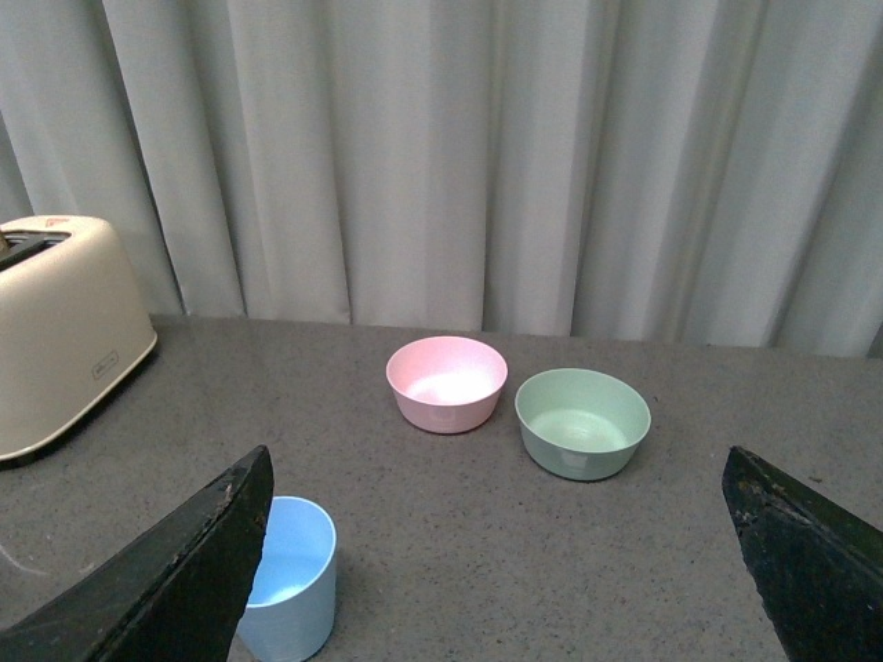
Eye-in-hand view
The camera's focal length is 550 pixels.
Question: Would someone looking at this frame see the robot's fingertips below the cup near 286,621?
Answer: no

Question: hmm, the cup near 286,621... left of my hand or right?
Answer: left

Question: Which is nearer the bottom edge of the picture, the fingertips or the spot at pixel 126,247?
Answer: the fingertips

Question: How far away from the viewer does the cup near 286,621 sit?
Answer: 30.3 centimeters

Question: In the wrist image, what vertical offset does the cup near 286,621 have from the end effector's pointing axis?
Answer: 21.9 centimeters down

